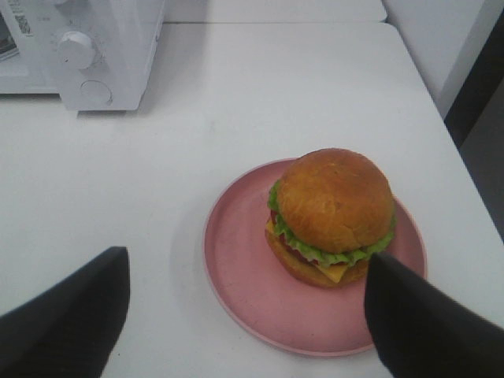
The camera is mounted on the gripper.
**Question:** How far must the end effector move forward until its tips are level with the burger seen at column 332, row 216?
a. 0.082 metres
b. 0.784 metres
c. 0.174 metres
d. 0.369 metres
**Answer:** c.

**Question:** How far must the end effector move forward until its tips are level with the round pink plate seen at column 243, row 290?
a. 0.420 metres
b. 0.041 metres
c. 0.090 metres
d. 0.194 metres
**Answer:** d.

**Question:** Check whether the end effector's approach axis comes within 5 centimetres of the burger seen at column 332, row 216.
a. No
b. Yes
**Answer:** a.

